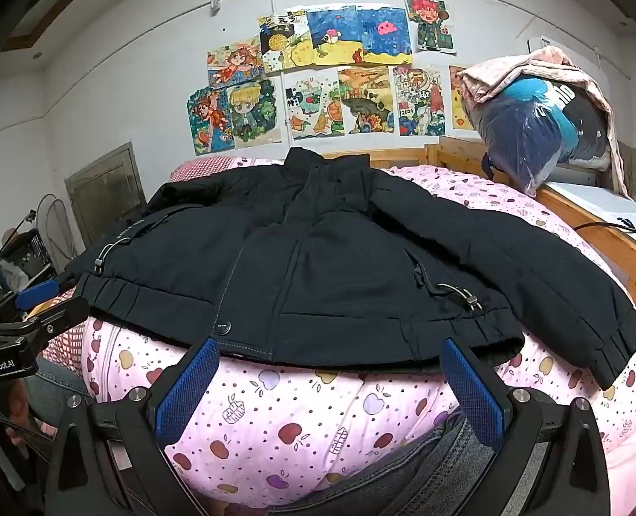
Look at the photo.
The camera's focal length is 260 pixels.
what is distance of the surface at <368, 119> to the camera Roughly 121.6 cm.
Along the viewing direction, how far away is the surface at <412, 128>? 121.2 cm, roughly.
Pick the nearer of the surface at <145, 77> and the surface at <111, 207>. The surface at <145, 77> is nearer.
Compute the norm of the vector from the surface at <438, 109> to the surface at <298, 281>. Somewhere around 136.2 cm.
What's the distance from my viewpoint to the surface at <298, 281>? The camera is 24.6 cm from the surface at <298, 281>.
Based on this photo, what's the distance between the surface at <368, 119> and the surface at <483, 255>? That's roughly 119.9 cm.
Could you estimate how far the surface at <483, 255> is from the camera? Roughly 25.4 cm from the viewpoint.
